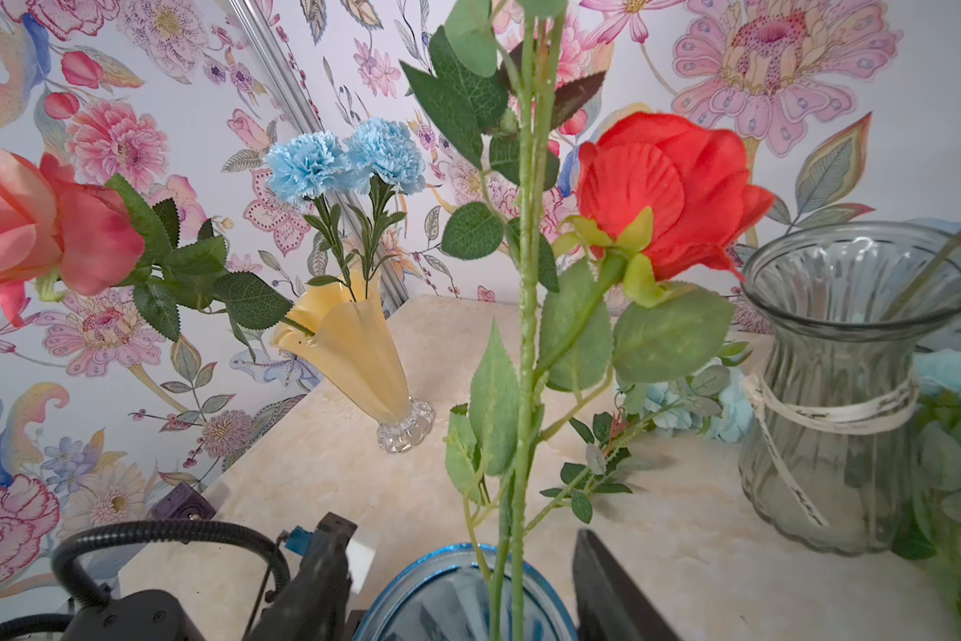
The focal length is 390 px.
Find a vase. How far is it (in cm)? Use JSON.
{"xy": [828, 279], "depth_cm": 25.1}
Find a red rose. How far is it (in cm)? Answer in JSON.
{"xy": [672, 166], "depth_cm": 15.3}
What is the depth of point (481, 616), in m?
0.178
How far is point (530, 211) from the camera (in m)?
0.143
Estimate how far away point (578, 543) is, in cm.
9.6
